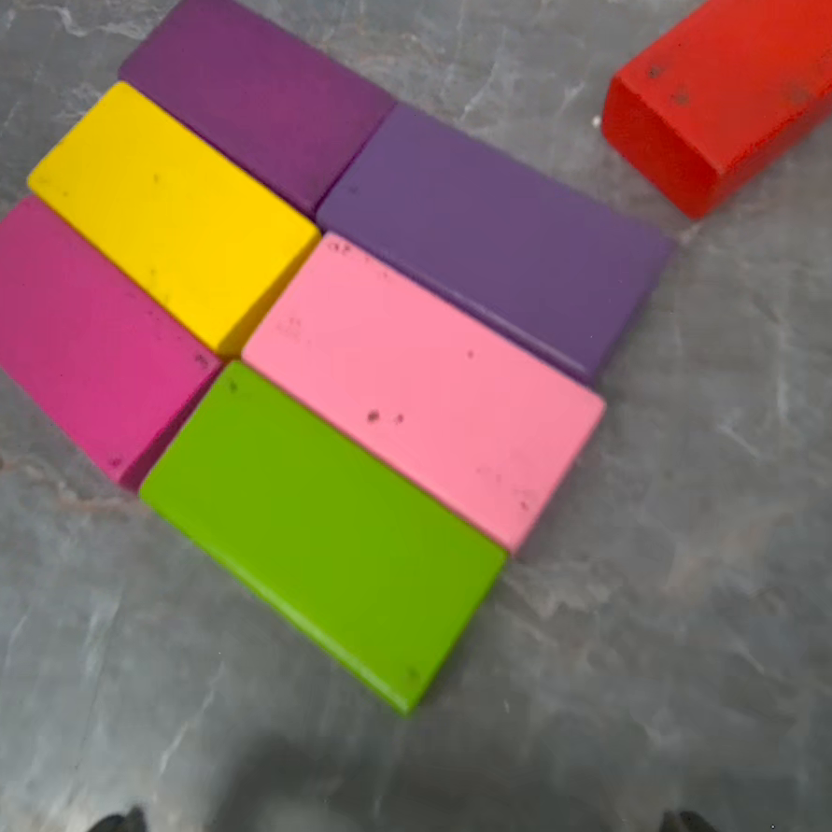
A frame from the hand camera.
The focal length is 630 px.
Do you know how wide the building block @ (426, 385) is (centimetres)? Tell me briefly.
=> For the building block @ (426, 385), the width is 2.9 cm.
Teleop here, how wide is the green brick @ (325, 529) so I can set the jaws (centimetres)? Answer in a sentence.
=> Side to side, the width of the green brick @ (325, 529) is about 2.9 cm.
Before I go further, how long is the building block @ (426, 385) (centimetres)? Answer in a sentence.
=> Based on the photo, the length of the building block @ (426, 385) is estimated at 6.0 cm.
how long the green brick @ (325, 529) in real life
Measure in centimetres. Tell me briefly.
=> Along its longest axis, the green brick @ (325, 529) measures 5.9 cm.
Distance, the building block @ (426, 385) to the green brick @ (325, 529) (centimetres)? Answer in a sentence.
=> The building block @ (426, 385) and the green brick @ (325, 529) are 2.9 cm apart.
